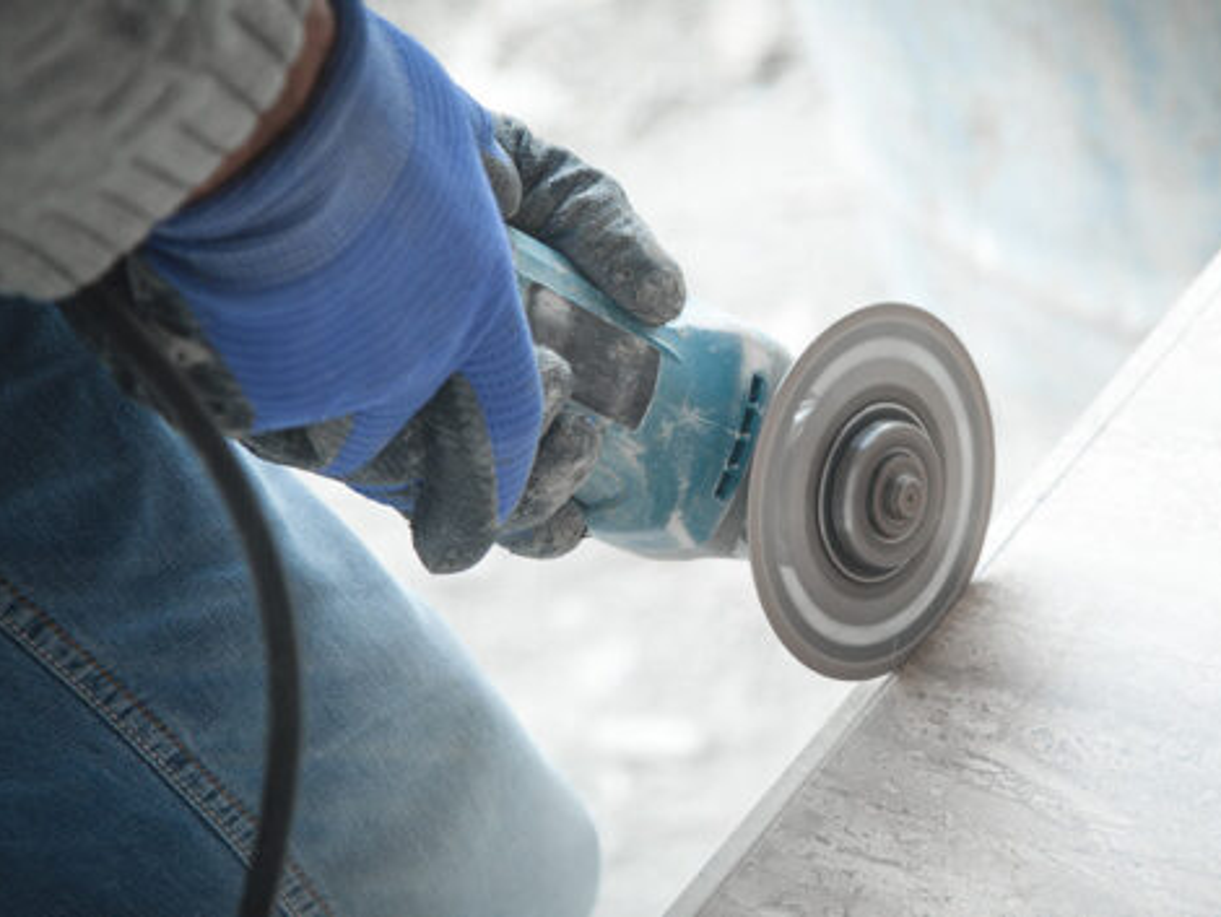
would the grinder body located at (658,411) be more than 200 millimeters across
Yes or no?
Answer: no
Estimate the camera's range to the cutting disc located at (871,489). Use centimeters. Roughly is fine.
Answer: 57 centimeters
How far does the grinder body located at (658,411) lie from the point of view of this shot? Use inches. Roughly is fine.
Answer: 23 inches
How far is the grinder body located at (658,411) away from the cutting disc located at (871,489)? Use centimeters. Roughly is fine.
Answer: 7 centimeters
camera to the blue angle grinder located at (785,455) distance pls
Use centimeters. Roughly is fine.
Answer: 55 centimeters
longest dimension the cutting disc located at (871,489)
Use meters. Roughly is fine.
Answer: 0.11 meters
